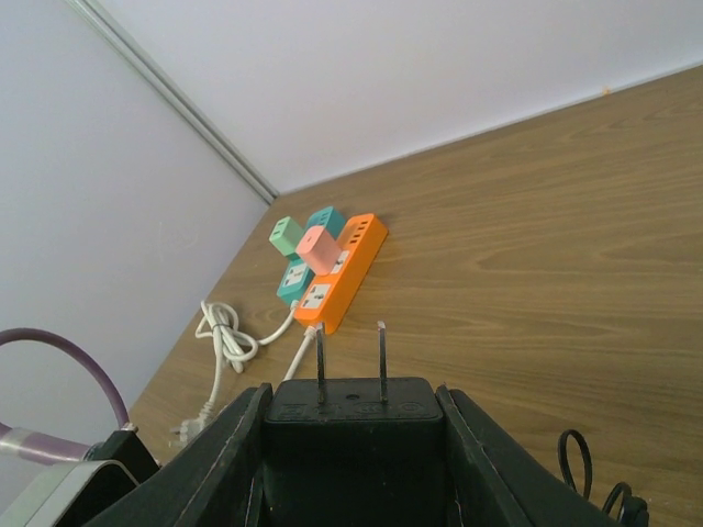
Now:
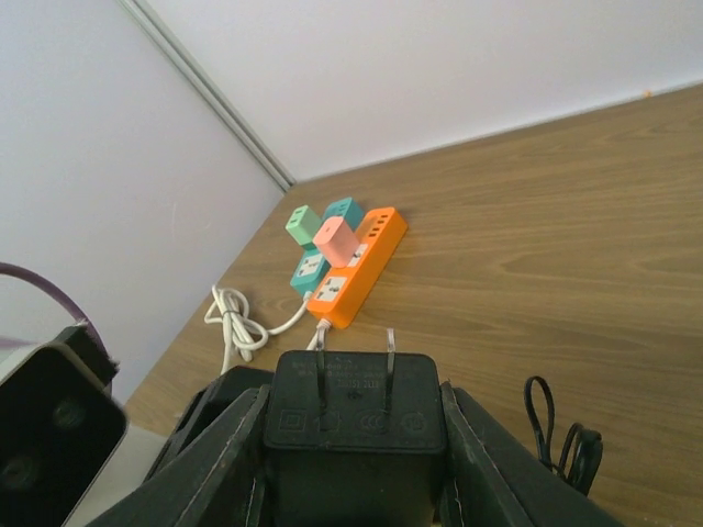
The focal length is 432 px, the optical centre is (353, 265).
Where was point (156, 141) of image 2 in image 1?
[138, 162]
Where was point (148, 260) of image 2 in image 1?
[137, 280]
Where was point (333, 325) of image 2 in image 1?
[320, 331]
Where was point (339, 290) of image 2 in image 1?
[324, 297]
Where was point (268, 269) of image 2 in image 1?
[255, 281]
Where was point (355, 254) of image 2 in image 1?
[337, 261]
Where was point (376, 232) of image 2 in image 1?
[357, 238]
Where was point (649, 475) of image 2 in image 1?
[617, 451]
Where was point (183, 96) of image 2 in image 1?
[163, 116]
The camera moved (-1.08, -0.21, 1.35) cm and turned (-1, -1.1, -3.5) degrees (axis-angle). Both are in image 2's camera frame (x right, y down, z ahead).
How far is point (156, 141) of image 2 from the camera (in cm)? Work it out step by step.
In image 1: (138, 162)
Lens distortion: small
Without the rotation = (138, 162) rotated by (1, 1.1, 3.5) degrees = (154, 142)
Parallax in x = 154 − 156 = -2 px, too small to triangulate
Depth ≈ 75.3 cm
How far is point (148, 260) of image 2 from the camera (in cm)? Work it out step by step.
In image 1: (137, 280)
Lens distortion: small
Without the rotation = (137, 280) rotated by (1, 1.1, 3.5) degrees = (147, 260)
Parallax in x = 147 − 148 = -1 px, too small to triangulate
Depth ≈ 73.8 cm
